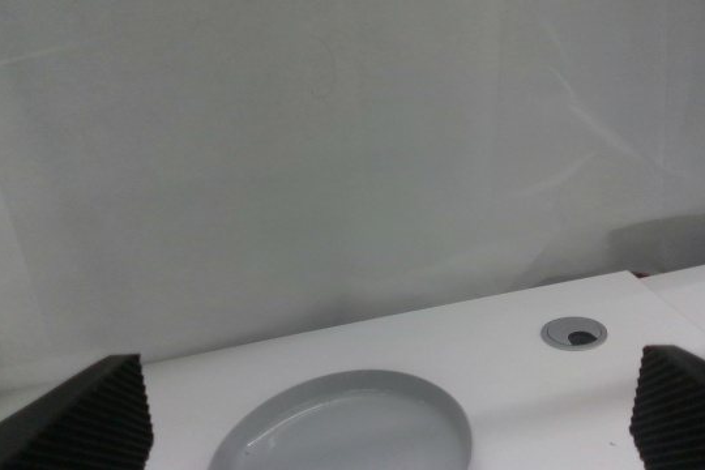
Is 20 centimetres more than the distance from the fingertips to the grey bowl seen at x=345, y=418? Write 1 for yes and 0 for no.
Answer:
0
